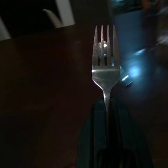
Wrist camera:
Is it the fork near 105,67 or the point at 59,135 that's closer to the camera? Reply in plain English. Looking at the fork near 105,67 and the point at 59,135, what sits nearer the lens is the fork near 105,67.
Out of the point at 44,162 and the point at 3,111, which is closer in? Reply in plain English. Out of the point at 44,162 and the point at 3,111, closest to the camera is the point at 44,162.
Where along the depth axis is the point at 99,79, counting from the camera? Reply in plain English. In camera coordinates, the point at 99,79 has a depth of 11.7 centimetres.
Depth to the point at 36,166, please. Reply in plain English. Relative to the camera, the point at 36,166 sits at a depth of 20.8 centimetres.
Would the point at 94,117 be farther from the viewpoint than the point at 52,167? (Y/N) N.
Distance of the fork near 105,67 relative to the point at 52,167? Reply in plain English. From the point at 52,167 to the fork near 105,67 it is 15.5 centimetres.
